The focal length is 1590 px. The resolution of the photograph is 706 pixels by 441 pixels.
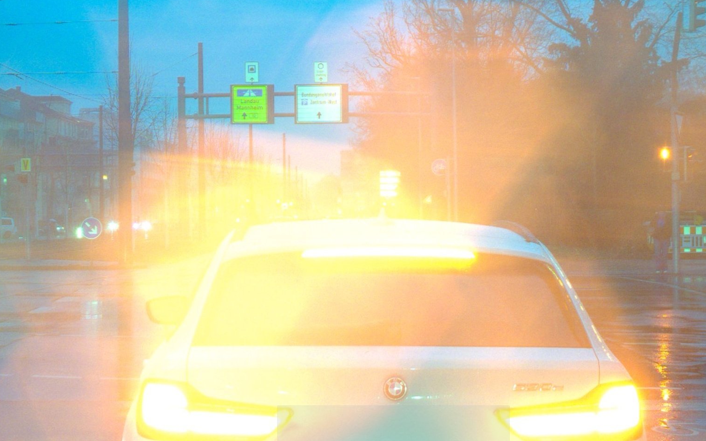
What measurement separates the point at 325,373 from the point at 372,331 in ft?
0.64

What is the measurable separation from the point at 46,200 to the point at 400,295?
45.0m

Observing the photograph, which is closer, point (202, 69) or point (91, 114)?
point (91, 114)

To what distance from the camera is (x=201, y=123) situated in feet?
227

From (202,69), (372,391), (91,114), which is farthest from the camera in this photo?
(202,69)

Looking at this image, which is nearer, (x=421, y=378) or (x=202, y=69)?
(x=421, y=378)

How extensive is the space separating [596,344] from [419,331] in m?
0.55

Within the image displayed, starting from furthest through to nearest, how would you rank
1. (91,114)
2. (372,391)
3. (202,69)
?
(202,69) > (91,114) > (372,391)

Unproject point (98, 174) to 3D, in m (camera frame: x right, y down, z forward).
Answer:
(-7.16, -1.29, 44.72)

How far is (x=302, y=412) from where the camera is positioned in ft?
15.9

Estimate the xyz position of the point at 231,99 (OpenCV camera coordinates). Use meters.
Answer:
(-5.29, -5.23, 69.22)

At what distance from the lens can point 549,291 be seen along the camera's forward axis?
4980mm

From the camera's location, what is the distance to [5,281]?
4425 centimetres

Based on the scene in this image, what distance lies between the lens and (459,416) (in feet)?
15.9

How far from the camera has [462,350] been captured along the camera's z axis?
194 inches

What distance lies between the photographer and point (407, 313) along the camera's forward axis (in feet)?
16.1

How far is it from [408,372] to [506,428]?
34cm

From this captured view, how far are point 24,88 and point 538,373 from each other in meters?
45.3

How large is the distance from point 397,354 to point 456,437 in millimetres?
309

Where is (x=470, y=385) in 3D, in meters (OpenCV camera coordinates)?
(0.36, 0.50, 4.85)

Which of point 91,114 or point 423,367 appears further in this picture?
point 91,114

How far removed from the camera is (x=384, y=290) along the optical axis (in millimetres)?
4933

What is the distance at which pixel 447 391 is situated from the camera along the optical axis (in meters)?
4.86
